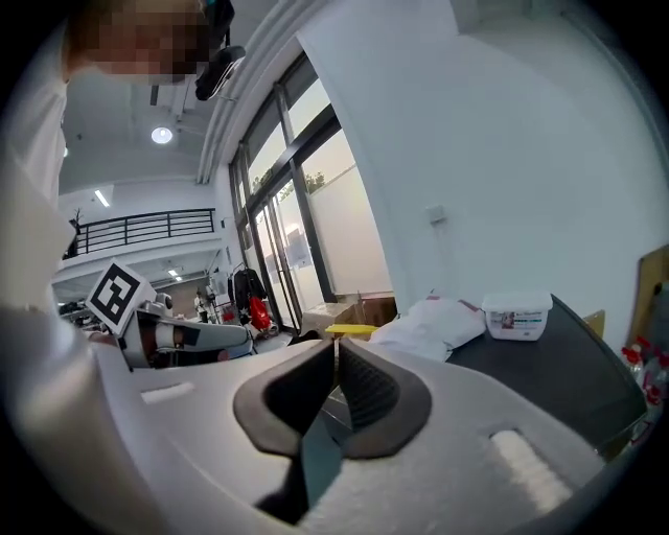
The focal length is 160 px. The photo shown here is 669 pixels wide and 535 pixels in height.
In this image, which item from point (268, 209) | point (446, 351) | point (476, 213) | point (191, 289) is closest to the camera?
point (446, 351)

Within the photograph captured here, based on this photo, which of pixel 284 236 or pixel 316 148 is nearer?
pixel 316 148

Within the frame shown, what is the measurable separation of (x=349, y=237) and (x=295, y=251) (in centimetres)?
87.5

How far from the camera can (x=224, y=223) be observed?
10.362ft

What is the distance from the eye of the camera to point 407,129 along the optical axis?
0.71 m

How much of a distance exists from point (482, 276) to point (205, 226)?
5.23m

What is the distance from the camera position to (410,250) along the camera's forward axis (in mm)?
860

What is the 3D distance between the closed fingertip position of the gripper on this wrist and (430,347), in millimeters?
293

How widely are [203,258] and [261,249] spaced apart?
2672 millimetres

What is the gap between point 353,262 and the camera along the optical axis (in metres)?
1.54

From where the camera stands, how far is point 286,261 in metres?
2.25

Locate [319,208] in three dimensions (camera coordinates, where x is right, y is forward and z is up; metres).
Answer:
(-0.160, 1.687, 0.617)

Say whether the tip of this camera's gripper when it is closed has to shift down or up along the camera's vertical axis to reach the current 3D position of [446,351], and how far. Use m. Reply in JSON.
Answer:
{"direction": "down", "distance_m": 0.134}

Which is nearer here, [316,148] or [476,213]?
[476,213]

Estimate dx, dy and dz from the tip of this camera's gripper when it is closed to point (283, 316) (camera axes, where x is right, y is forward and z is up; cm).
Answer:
(-88.4, 258.3, -86.4)

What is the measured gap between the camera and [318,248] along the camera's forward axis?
176.5 centimetres

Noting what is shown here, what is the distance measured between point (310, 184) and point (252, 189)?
1.62 m

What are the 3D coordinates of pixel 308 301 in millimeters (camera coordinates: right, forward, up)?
(-339, 2112, -500)

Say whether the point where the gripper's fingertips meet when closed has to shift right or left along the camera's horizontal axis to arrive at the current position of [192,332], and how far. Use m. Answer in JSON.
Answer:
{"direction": "left", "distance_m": 0.135}

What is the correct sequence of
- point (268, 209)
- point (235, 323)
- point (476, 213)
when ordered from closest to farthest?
point (476, 213) → point (268, 209) → point (235, 323)

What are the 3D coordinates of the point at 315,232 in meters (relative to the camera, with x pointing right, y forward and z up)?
(-0.211, 1.760, 0.362)

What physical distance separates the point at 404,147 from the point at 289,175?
5.176 ft

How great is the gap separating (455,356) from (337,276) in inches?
57.78

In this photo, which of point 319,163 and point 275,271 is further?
point 275,271

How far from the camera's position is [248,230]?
9.899ft

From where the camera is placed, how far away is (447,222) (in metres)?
0.70

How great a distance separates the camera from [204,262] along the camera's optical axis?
385.2 centimetres
